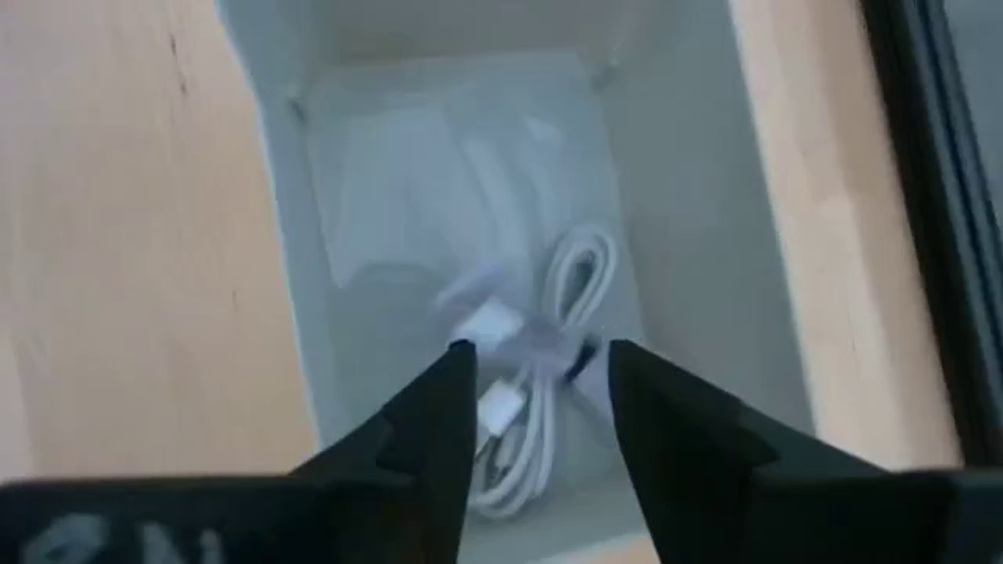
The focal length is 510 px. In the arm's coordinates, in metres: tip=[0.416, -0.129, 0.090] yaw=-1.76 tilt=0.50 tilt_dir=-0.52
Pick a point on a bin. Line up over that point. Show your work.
Bin: pixel (481, 124)
Where the gripper would land: (489, 356)
Offset right in the picture ≈ -0.002 m
Offset up in the picture ≈ 0.092 m
Picture right, in the arm's axes = (cos(yaw), sin(yaw)) = (cos(-1.76), sin(-1.76)) = (-0.188, -0.982)
Picture up, in the arm's axes = (-sin(yaw), cos(yaw)) = (0.982, -0.188)
Move = offset right × picture right + offset up × picture up = -0.002 × (-0.188, -0.982) + 0.092 × (0.982, -0.188) = (0.091, -0.015) m
Target = tip + move = (0.416, -0.129) + (0.091, -0.015) = (0.507, -0.144) m
Distance to move = √(0.091² + (-0.015)²) = 0.092 m
Lined up before moving (within 0.02 m)? 0.092 ≥ 0.02, so no
